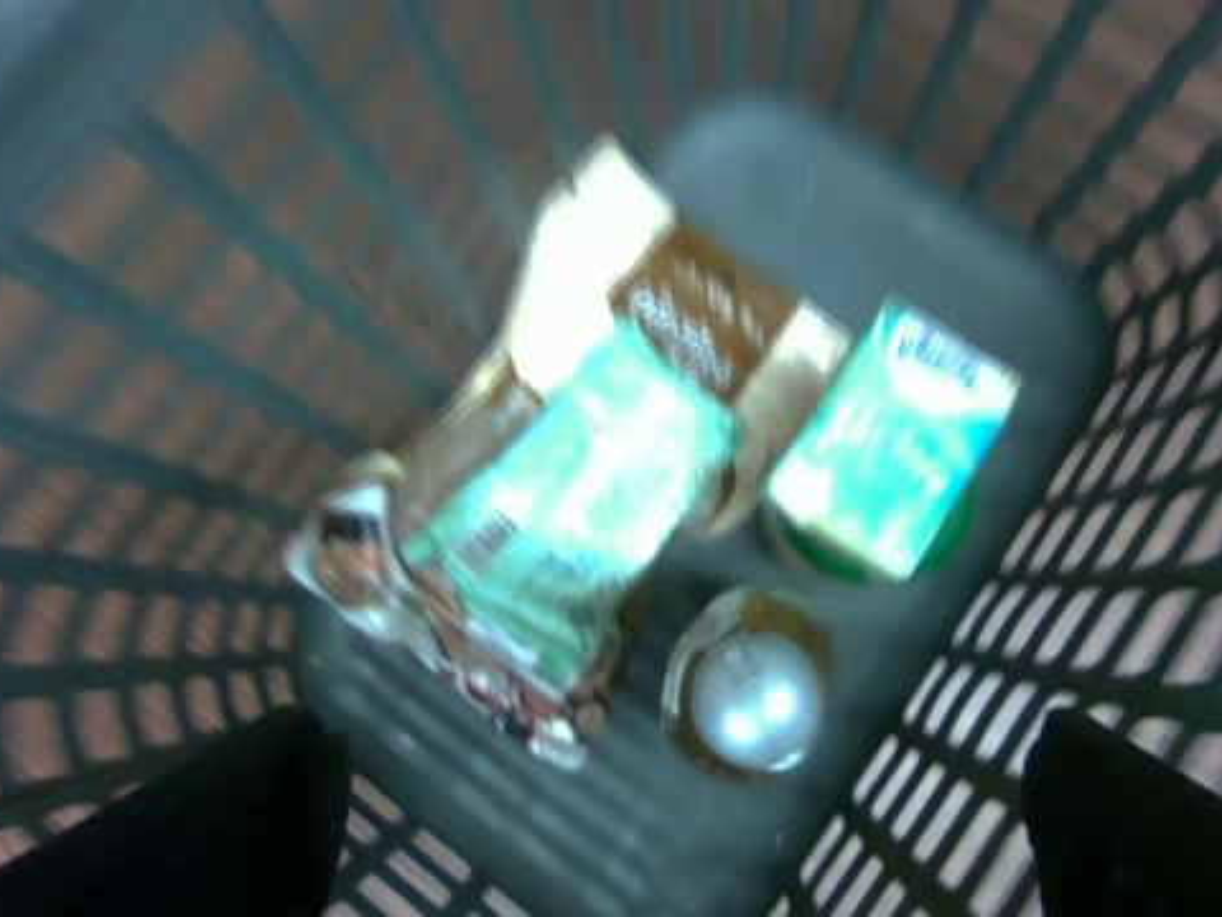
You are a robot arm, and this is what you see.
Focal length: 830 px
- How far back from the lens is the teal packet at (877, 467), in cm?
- Around 25.5 centimetres.
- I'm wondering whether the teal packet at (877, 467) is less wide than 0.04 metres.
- no
